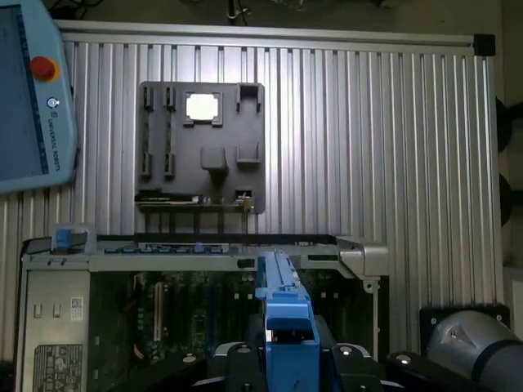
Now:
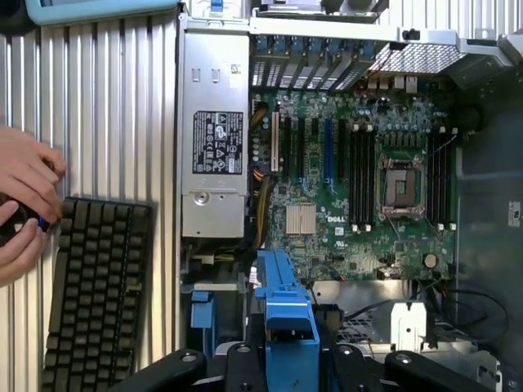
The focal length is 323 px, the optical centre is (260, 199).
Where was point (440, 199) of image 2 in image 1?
hidden
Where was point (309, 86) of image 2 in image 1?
hidden
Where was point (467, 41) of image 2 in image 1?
[309, 256]
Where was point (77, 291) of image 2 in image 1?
out of view
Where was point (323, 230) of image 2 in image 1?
out of view
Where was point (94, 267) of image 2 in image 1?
out of view
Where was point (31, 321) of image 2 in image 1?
out of view
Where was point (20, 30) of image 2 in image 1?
out of view
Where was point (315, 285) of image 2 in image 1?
out of view
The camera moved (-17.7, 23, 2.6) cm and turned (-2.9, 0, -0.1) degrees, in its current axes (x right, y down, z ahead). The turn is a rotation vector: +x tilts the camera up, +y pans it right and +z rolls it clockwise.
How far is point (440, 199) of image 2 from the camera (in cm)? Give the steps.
In image 1: hidden, so can't triangulate
Depth ≈ 49.9 cm
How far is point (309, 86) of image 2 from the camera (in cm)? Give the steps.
In image 1: hidden, so can't triangulate
Depth ≈ 47.4 cm
